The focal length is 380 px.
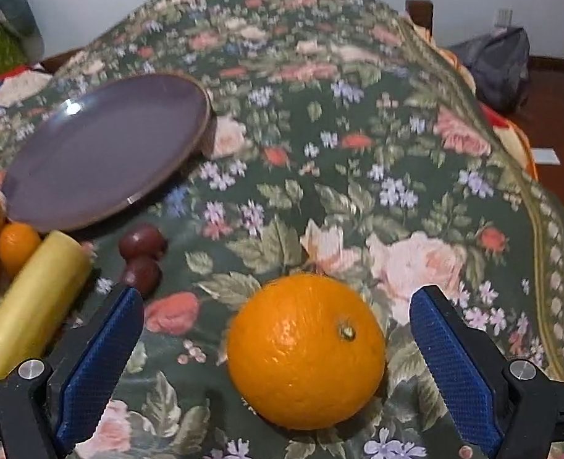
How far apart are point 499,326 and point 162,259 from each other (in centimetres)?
19.0

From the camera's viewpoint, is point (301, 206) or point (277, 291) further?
point (301, 206)

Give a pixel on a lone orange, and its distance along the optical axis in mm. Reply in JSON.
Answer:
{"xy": [306, 352], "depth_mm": 131}

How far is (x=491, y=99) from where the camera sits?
44.91 inches

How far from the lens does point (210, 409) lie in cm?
15.4

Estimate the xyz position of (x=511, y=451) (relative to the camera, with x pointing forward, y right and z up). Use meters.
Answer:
(0.049, 0.040, -0.040)

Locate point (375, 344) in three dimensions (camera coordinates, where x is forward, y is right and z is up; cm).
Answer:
(14.3, 3.7, -4.6)

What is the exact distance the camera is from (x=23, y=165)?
28.0cm

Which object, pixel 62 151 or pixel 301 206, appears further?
pixel 62 151

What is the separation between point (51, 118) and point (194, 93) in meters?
0.156

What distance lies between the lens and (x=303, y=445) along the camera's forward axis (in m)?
0.147

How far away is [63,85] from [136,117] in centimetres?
25.5

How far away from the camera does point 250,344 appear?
0.139m

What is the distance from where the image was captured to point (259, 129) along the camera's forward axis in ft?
0.918

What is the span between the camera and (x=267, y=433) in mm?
150

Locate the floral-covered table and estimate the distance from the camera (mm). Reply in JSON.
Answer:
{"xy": [346, 129], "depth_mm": 286}

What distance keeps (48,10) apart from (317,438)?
188.6 cm

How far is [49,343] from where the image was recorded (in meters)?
0.167

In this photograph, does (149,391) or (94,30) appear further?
(94,30)
